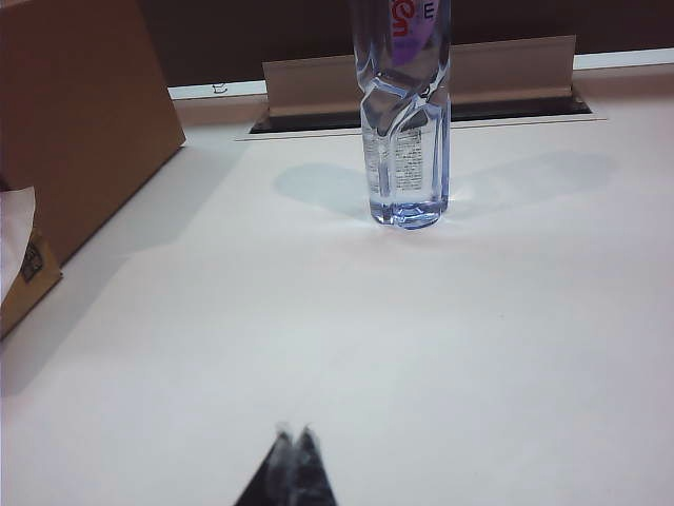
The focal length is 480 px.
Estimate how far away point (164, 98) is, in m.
0.51
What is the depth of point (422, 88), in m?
0.30
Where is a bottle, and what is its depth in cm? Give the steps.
Pixel: (407, 116)
Opposite edges: (360, 114), (450, 114)
Apparent size = 450 - 360 = 90 px
Physical size: about 6.1 cm
Distance from the camera = focal length * physical size / apparent size = 480 * 6.1 / 90 = 32.5 cm
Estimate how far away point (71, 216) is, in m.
0.38
